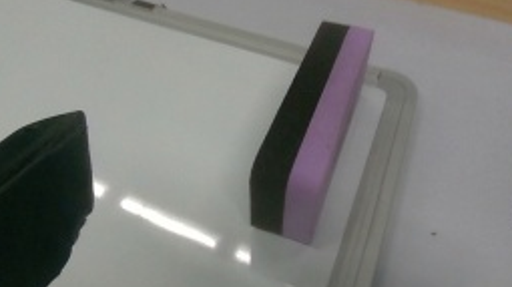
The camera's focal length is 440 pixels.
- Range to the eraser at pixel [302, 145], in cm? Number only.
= 17.7
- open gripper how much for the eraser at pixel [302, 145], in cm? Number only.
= 3.0
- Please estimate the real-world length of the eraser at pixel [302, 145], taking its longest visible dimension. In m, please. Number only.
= 0.111
